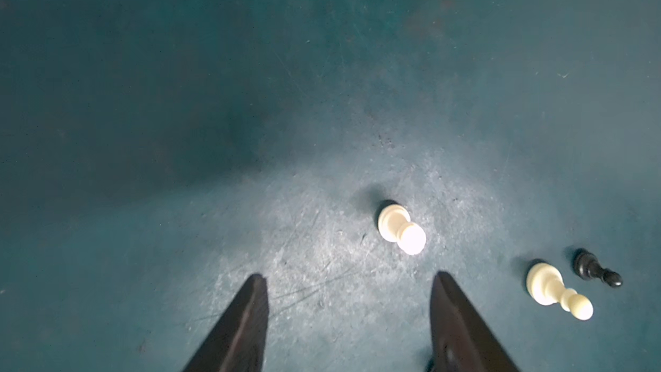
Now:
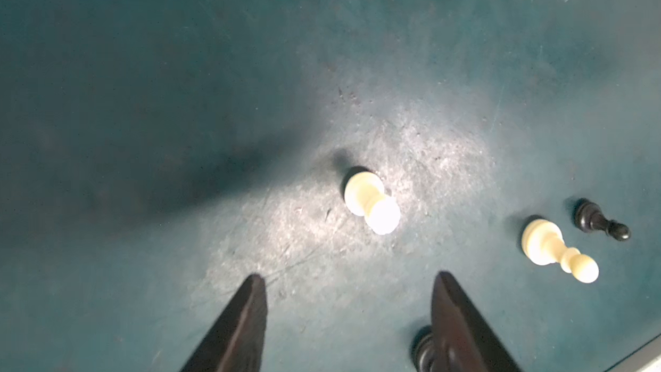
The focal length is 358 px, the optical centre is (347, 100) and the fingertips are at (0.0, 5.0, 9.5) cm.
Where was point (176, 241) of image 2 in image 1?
[242, 248]
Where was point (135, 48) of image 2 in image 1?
[231, 91]
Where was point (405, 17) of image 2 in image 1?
[434, 81]
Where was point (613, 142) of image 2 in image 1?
[607, 200]
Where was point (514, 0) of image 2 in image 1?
[521, 74]
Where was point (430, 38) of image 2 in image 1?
[453, 99]
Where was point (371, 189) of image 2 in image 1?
[401, 218]
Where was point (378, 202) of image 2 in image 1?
[407, 229]
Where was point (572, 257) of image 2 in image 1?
[570, 297]
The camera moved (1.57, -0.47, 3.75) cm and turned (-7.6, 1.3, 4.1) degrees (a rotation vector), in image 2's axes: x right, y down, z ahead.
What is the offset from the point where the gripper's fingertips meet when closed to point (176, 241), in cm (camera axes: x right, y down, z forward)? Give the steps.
In image 1: (242, 248)
Lens distortion: small
Without the rotation = (242, 248) rotated by (7.6, -1.3, -4.1) degrees = (247, 203)
Shift in x = 247 − 176 = 71 px
Pixels from centre = 247 − 347 = -100 px
Depth = (focal length × move right − pixels from centre × move ahead) / shift = (358 × 1.57 − (-100) × 3.75) / 71 = (562.06 − (-375)) / 71 = 937.06 / 71 = 13.2 cm
Right of the camera ≈ -6.3 cm
Down from the camera ≈ 4.9 cm
Offset = (right, down, depth) − fingertips = (-6.3, 4.9, 13.2) − (0.0, 5.0, 9.5) = (-6.3, -0.1, 3.7) cm
Would the fingertips close on that exact spot? no
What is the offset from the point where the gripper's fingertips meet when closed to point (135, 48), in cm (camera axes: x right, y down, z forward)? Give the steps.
In image 1: (231, 91)
Lens distortion: small
Without the rotation = (231, 91) rotated by (7.6, -1.3, -4.1) degrees = (219, 52)
Shift in x = 219 − 135 = 84 px
Pixels from centre = 219 − 347 = -128 px
Depth = (focal length × move right − pixels from centre × move ahead) / shift = (358 × 1.57 − (-128) × 3.75) / 84 = (562.06 − (-480)) / 84 = 1042.06 / 84 = 12.4 cm
Right of the camera = (x − centre x) × depth / focal length = (135 − 347) × 12.4 / 358 = -7.3 cm
Down from the camera = (y − centre y) × depth / focal length = (48 − 100) × 12.4 / 358 = -1.8 cm
Offset = (right, down, depth) − fingertips = (-7.3, -1.8, 12.4) − (0.0, 5.0, 9.5) = (-7.3, -6.8, 2.9) cm
Would the fingertips close on that exact spot? no
